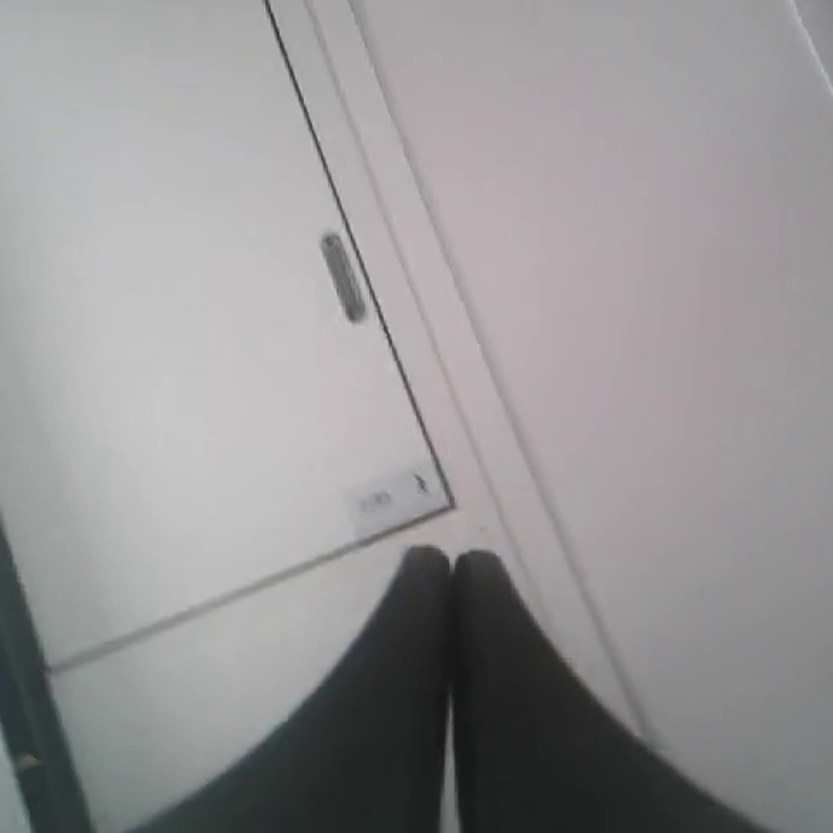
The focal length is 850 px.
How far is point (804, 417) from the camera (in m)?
0.916
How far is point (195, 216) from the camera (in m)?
1.020
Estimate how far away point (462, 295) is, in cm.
96.9
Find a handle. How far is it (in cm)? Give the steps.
Position in the image: (337, 259)
Edge pixels: (327, 233), (359, 319)
Size in the image = √((359 − 327)² + (319 − 233)²) = 92 px
Physical size ≈ 10.8 cm
Distance from the camera = focal length × physical size ÷ size in the image = 850 × 10.8 ÷ 92 = 99.8 cm
